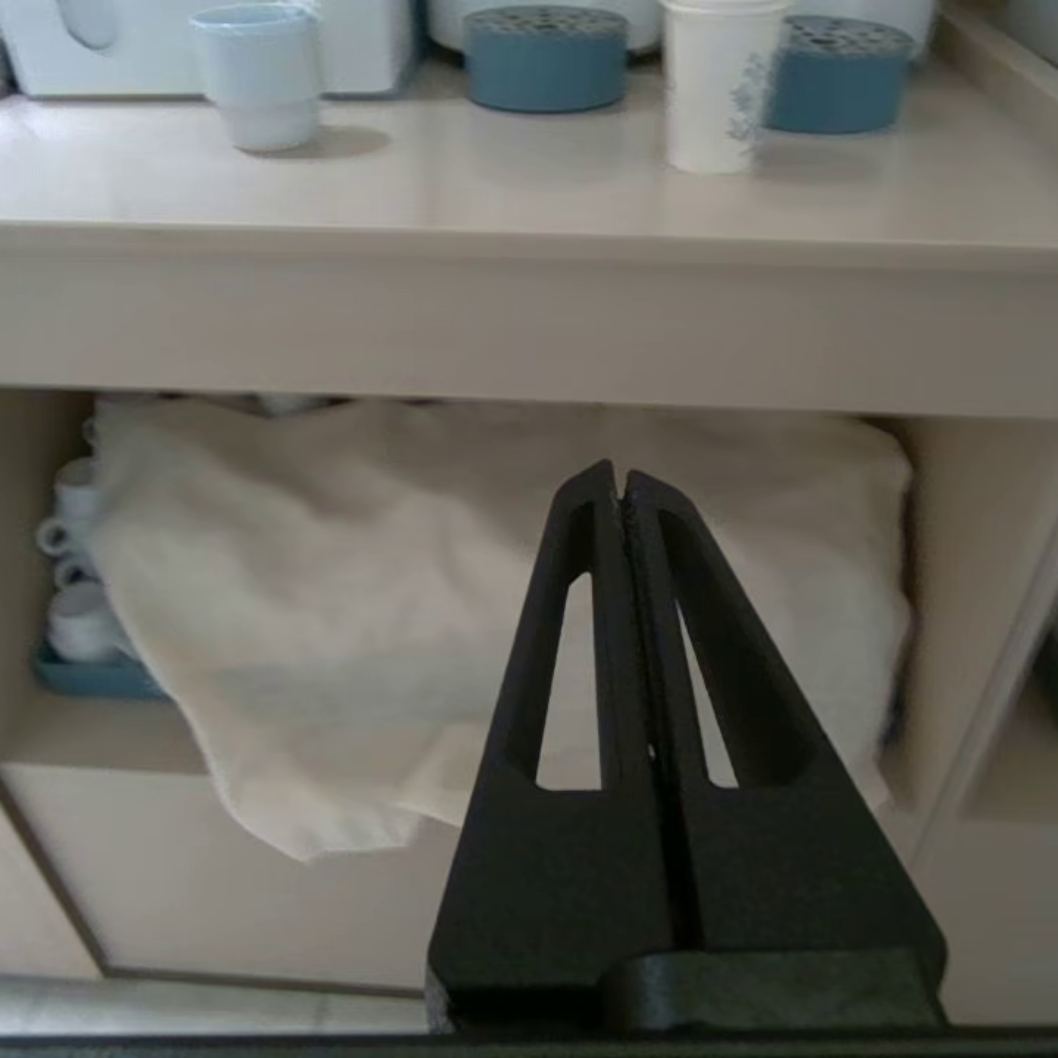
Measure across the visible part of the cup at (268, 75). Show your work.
Physical span: about 6.7 cm
Opposite edges: (205, 83), (317, 70)
Span in the image = sqrt((317 - 205)^2 + (83 - 70)^2) = 113 px
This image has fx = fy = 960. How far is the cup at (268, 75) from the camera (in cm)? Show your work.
Distance from the camera = focal length * physical span / span in the image = 960 * 6.7 / 113 = 56.9 cm
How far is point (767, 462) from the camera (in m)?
0.822
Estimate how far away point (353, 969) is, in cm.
102.8
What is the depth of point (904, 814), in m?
0.792
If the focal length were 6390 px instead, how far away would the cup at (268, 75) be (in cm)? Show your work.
Distance from the camera = focal length * physical span / span in the image = 6390 * 6.7 / 113 = 378.9 cm
